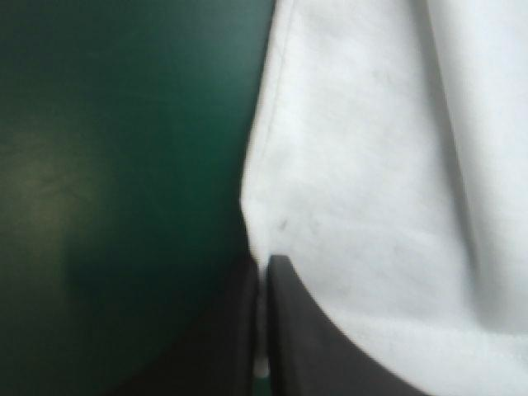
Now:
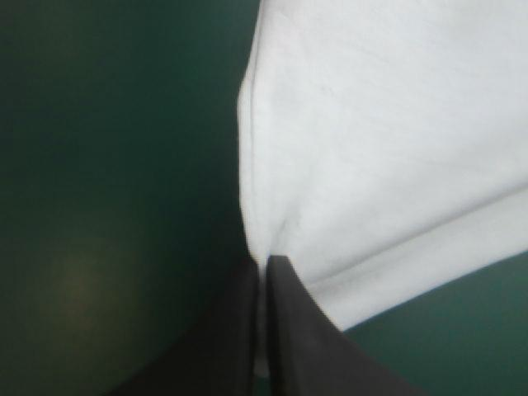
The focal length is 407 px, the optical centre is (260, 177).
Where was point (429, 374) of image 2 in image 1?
out of view
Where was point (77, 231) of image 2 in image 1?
out of view
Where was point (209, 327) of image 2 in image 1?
on the gripper
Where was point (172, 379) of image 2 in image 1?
on the gripper
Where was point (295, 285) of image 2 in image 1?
on the gripper
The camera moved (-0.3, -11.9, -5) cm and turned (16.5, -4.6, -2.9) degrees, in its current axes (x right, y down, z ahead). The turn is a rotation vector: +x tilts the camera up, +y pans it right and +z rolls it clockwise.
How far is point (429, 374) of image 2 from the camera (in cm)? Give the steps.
Same point in image 1: out of view, so can't triangulate
Estimated depth ≈ 15.9 cm
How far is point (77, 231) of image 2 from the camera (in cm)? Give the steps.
Same point in image 1: out of view, so can't triangulate
Estimated depth ≈ 16.4 cm
